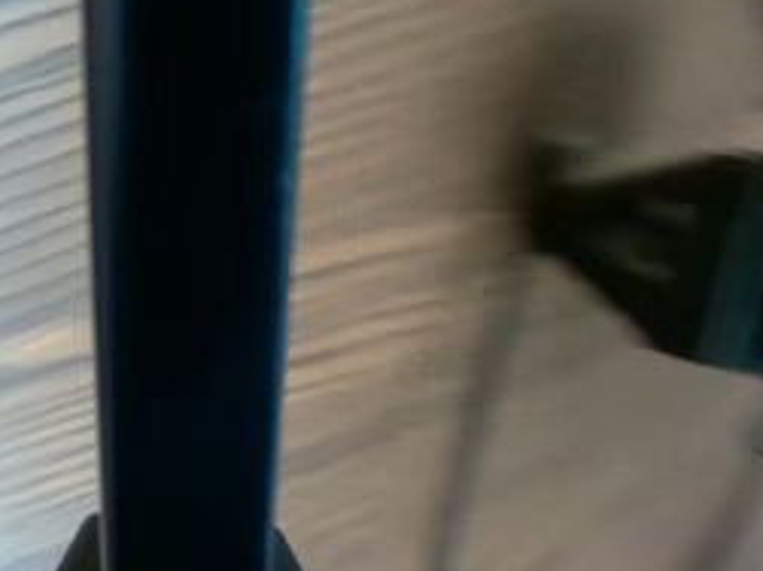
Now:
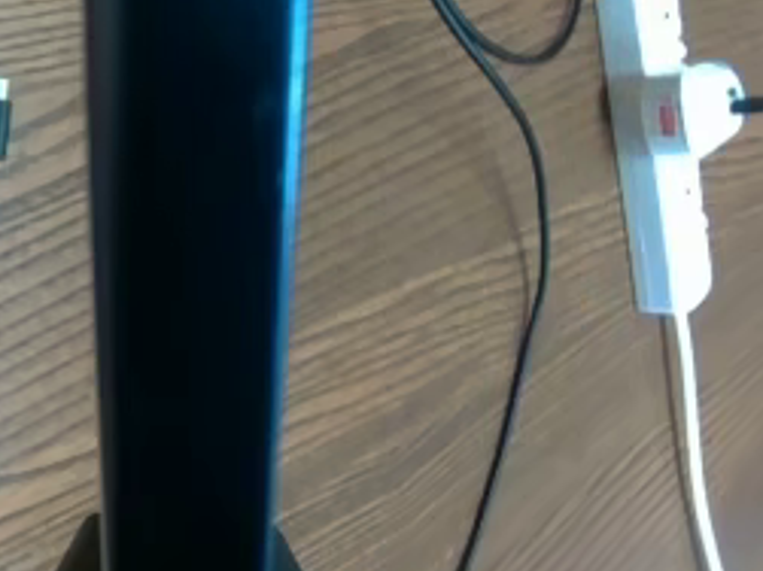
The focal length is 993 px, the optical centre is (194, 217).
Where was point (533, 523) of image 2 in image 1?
[715, 446]
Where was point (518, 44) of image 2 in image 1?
out of view
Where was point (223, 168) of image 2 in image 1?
on the gripper
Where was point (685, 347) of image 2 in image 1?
out of view
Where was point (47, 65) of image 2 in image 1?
out of view
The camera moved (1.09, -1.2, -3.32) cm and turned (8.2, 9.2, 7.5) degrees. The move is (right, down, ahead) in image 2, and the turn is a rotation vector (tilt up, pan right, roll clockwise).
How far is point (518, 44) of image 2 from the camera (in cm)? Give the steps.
Same point in image 1: out of view, so can't triangulate
Estimated depth ≈ 52.6 cm
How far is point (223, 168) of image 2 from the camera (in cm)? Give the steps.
Same point in image 1: it moves with the camera, so can't triangulate
Estimated depth ≈ 5.0 cm
